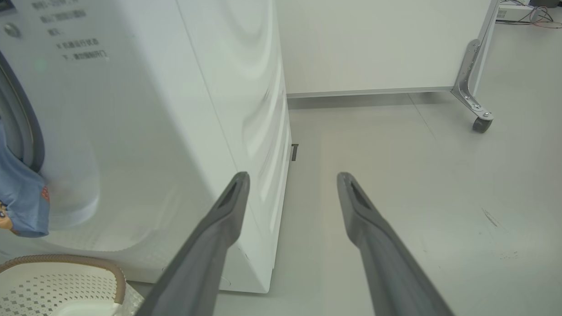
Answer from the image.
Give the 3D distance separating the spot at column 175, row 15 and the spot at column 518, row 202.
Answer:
27.0 inches
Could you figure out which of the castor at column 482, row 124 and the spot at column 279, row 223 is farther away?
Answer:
the castor at column 482, row 124
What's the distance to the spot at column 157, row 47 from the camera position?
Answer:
5.0 inches
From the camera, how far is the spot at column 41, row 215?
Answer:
8.8 inches
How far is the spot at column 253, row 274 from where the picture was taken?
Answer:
12.0 inches
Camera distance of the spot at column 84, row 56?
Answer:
4.6 inches
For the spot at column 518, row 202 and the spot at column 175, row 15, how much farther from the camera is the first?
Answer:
12.7 inches
